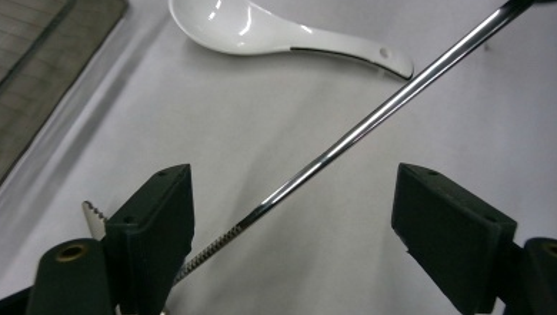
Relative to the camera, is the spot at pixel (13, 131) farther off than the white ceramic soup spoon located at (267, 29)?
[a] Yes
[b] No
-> [b]
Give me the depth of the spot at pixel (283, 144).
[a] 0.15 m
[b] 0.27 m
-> [a]
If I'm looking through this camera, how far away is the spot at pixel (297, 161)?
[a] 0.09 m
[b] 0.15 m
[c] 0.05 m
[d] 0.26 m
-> [b]
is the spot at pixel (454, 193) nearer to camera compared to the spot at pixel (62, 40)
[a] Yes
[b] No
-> [a]
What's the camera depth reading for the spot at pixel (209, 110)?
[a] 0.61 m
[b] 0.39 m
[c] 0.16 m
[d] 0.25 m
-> [c]
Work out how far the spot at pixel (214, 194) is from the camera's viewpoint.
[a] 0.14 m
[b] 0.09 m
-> [a]
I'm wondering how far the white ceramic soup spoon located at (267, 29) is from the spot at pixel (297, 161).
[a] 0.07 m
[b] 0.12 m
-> [a]
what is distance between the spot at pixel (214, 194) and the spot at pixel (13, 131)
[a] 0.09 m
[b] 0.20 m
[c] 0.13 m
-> [a]
